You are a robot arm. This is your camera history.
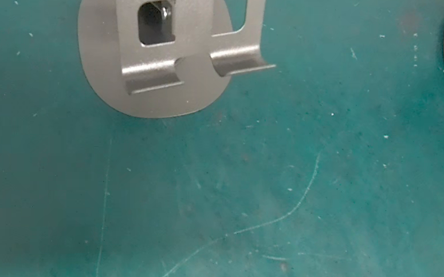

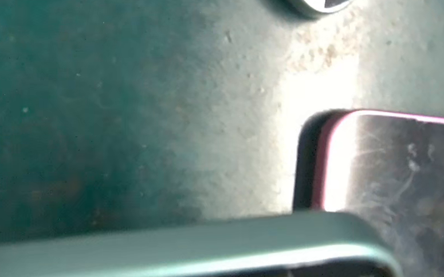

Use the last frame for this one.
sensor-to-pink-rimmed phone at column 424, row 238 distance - 5.9 in.
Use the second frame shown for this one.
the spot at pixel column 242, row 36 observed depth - 5.4 in.
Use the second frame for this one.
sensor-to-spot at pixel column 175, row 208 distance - 5.2 in.
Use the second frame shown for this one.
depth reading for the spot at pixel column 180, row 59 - 5.2 in.
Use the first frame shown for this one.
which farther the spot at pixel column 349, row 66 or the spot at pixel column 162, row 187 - The spot at pixel column 349, row 66.
